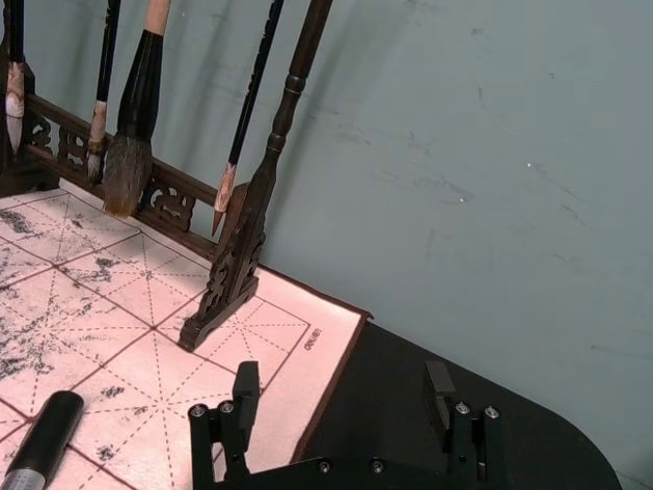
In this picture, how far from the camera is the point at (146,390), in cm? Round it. Somewhere near 26 centimeters.
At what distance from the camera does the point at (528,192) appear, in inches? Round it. I'd estimate 14 inches.
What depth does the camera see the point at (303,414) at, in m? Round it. Depth: 0.29 meters.
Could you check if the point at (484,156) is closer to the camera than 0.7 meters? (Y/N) Y
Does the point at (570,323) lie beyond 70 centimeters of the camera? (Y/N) N
